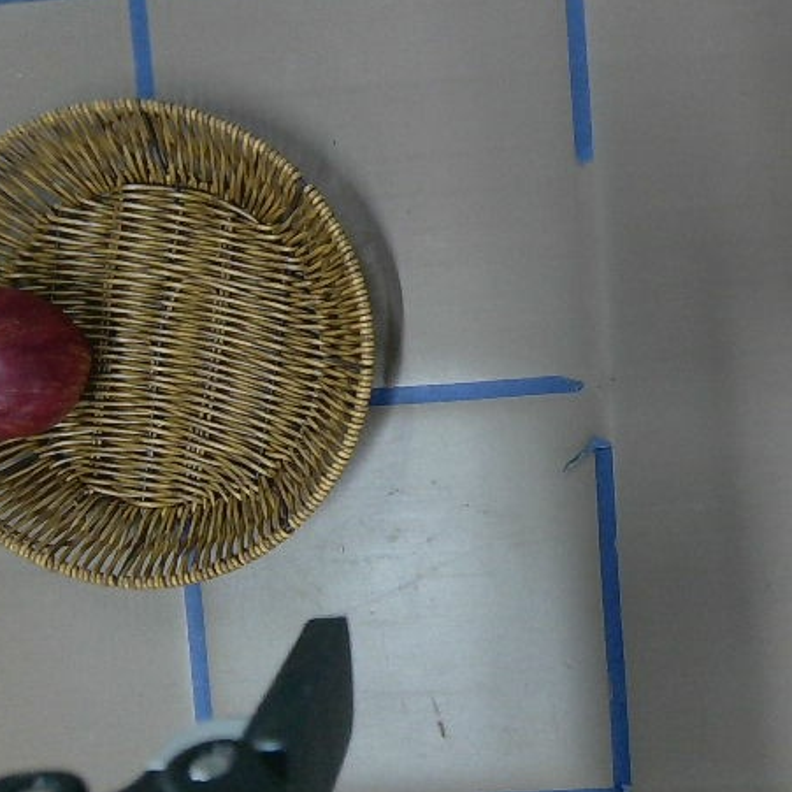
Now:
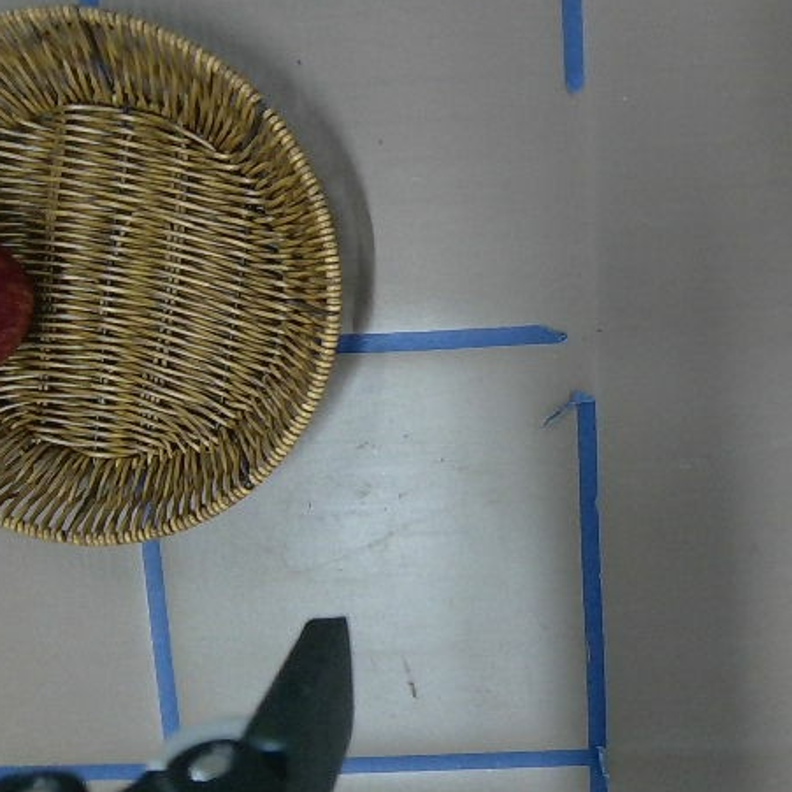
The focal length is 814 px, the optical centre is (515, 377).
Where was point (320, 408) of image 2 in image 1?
[354, 456]
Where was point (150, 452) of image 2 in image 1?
[194, 501]
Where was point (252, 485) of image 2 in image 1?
[291, 529]
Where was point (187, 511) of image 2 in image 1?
[229, 555]
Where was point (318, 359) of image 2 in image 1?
[353, 409]
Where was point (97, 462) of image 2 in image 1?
[145, 511]
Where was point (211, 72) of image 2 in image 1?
[257, 154]
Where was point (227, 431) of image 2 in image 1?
[267, 479]
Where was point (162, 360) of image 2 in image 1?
[207, 415]
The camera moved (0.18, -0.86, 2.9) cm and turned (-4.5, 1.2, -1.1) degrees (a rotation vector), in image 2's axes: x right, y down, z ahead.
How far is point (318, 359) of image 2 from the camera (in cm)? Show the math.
In image 1: (353, 409)
Lens distortion: small
With the camera's turn undone = (353, 409) rotated by (4.5, -1.2, 1.1) degrees = (335, 342)
Shift in x = 335 - 318 = 17 px
Pixels from centre = 335 - 515 = -180 px
Depth = (focal length * move right - pixels from centre * move ahead) / shift = (814 * 0.18 - (-180) * 2.9) / 17 = (146.52 - (-522)) / 17 = 668.52 / 17 = 39.3 cm
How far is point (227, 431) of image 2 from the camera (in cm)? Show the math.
In image 1: (267, 479)
Lens distortion: small
With the camera's turn undone = (267, 479) rotated by (4.5, -1.2, 1.1) degrees = (249, 410)
Shift in x = 249 - 227 = 22 px
Pixels from centre = 249 - 515 = -266 px
Depth = (focal length * move right - pixels from centre * move ahead) / shift = (814 * 0.18 - (-266) * 2.9) / 22 = (146.52 - (-771.4)) / 22 = 917.92 / 22 = 41.7 cm
